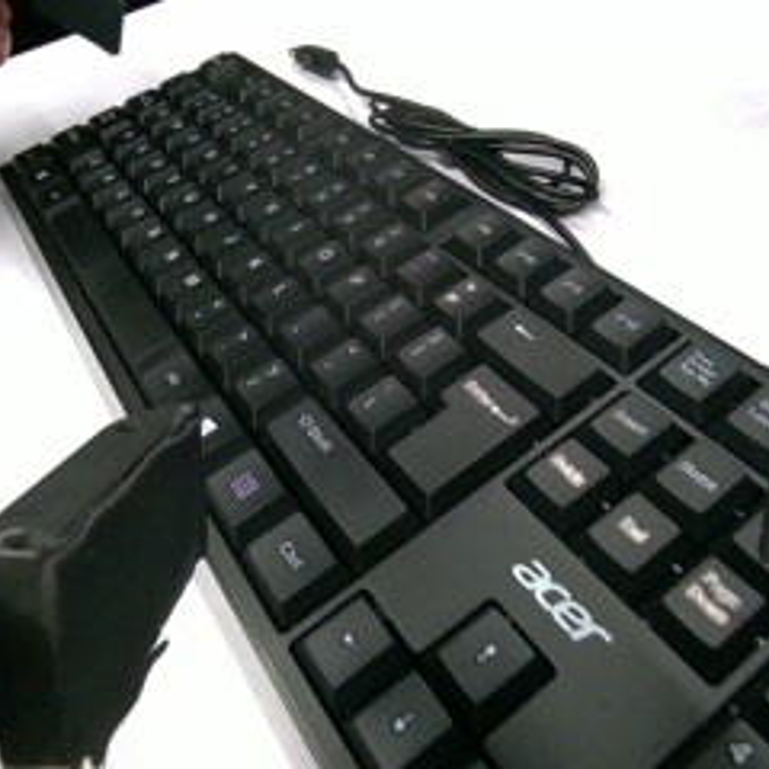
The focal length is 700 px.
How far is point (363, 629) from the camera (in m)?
0.137
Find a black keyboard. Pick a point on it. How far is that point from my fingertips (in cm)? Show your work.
Where the fingertips would meet: pixel (468, 425), depth: about 11.2 cm
Black keyboard: pixel (491, 440), depth: about 16.0 cm
Forward = object depth - fingertip depth = 16.0 - 11.2 = 4.8 cm
Right of the fingertips: about 0.9 cm
Down from the fingertips: about 0.6 cm
Total distance = sqrt(forward^2 + right^2 + down^2) = sqrt(4.8^2 + 0.9^2 + 0.6^2) = 4.9 cm
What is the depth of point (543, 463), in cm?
15.3
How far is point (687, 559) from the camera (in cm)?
13.6
